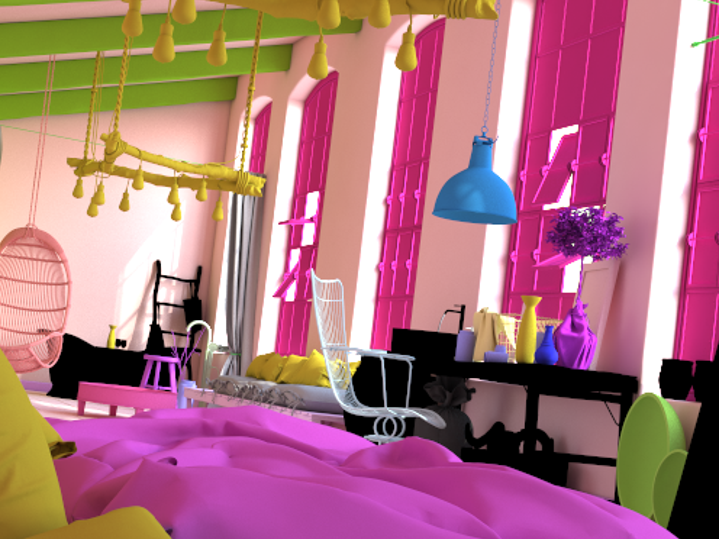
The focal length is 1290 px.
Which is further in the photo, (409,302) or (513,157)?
(409,302)

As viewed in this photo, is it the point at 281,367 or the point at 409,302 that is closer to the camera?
the point at 409,302

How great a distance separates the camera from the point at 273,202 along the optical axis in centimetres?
1391

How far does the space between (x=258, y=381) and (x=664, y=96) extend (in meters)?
5.02

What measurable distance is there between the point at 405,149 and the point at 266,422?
7.64 m

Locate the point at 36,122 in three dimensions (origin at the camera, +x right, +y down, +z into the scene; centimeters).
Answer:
(-383, -174, 1511)

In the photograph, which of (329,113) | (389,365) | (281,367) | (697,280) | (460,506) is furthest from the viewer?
(329,113)

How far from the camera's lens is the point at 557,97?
9033mm

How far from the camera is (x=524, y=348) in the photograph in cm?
730

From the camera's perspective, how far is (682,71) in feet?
24.4

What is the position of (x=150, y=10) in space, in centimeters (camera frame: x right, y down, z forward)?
(-183, -226, 1123)

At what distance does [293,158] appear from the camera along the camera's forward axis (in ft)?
45.8

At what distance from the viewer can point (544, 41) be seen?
9317 millimetres

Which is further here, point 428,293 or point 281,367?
point 281,367

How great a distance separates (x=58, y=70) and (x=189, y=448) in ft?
35.1

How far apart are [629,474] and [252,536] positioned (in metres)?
4.89

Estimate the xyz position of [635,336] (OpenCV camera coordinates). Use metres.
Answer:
(1.56, 0.38, 7.38)

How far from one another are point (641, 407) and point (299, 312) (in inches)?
266

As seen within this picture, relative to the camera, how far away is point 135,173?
11695 mm

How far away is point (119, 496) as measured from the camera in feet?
7.79

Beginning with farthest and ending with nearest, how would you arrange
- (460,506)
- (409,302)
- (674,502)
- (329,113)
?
(329,113) > (409,302) > (674,502) > (460,506)

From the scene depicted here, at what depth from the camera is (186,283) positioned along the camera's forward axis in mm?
15738

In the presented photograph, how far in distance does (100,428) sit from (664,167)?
15.9ft
